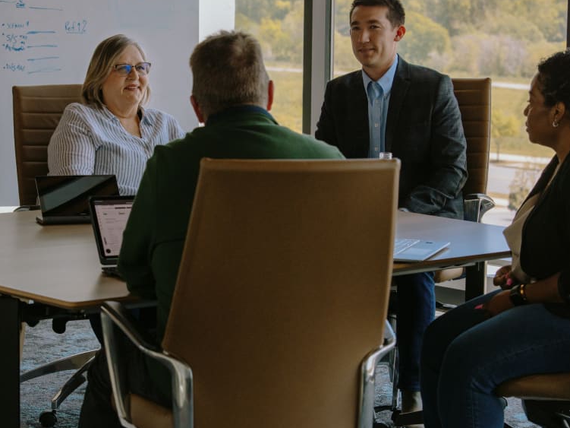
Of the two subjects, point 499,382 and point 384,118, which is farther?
point 384,118

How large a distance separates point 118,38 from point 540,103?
1694 mm

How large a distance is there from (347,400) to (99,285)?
0.62m

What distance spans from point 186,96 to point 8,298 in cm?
337

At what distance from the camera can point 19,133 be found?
12.9 ft

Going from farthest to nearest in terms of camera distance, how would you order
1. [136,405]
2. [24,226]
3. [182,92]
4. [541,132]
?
[182,92], [24,226], [541,132], [136,405]

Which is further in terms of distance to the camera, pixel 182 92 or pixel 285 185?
pixel 182 92

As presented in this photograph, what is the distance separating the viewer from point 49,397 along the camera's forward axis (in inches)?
148

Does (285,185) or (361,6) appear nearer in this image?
(285,185)

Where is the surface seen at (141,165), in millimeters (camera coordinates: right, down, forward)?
(-506, -172, 3839)

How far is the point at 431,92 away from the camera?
3.98m

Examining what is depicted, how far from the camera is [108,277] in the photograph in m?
2.39

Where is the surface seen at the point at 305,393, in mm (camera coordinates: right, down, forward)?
(36, 320, 1950)

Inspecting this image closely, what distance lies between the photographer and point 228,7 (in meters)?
5.87

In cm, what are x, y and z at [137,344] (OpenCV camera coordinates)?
(-27, 24, 201)

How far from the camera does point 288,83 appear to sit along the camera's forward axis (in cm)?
612

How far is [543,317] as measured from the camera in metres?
2.52

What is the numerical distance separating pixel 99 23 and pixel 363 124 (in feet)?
6.16

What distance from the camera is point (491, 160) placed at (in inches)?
211

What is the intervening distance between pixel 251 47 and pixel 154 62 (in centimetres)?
343

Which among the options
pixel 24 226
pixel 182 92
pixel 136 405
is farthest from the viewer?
pixel 182 92

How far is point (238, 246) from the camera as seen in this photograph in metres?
1.84

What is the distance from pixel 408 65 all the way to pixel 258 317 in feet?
7.70
